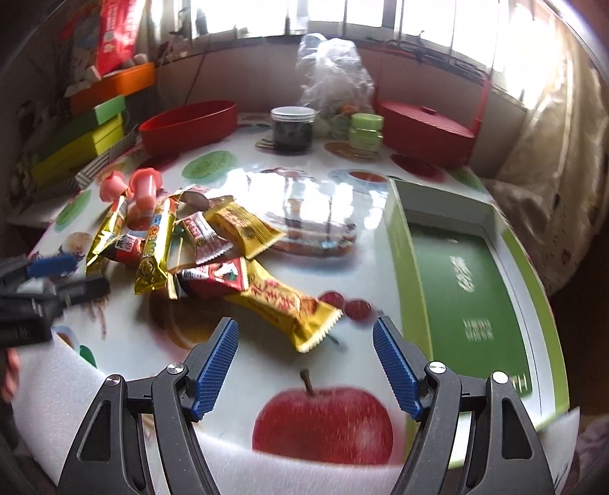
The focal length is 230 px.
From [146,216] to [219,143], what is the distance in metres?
0.210

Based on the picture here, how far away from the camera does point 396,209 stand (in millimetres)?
201

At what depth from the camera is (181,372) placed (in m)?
0.068

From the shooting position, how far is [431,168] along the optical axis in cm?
33.9

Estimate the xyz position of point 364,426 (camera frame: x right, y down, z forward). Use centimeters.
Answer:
(3.6, 10.0, 11.0)

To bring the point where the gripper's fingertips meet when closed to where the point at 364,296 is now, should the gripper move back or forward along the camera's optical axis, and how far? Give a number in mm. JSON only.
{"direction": "forward", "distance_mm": 42}

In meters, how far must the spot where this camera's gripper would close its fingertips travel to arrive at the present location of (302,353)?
0.028

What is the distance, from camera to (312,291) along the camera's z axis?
17.3 centimetres

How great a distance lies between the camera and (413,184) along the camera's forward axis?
0.218 m

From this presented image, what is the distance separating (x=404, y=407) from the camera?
0.068 meters

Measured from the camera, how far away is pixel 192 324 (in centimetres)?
15.1

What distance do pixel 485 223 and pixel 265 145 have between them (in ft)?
1.146

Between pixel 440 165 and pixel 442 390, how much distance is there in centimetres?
41.8

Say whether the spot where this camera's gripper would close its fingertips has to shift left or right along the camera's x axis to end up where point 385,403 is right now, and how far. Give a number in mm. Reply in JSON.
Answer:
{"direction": "right", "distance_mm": 50}

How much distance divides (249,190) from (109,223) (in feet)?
0.551

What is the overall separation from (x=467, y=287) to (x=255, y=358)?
188 mm

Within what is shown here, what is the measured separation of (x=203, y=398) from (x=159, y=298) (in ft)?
0.416

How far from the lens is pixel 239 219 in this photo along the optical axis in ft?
0.640

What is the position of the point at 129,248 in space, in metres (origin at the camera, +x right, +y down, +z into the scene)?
(-0.158, -0.010, 0.169)

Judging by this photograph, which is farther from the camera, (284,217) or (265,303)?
(284,217)

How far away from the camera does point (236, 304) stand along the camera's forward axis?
0.164 metres

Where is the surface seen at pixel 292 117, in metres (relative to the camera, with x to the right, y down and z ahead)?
(-0.016, -0.211, 0.303)

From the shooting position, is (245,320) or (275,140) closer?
(245,320)

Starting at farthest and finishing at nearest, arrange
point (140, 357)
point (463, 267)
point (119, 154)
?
point (119, 154)
point (463, 267)
point (140, 357)

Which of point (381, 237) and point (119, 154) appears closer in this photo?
point (381, 237)

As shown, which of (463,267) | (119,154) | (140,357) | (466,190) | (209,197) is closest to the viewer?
(140,357)

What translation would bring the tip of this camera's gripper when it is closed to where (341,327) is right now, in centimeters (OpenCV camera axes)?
(2.5, 1.0, 2.5)
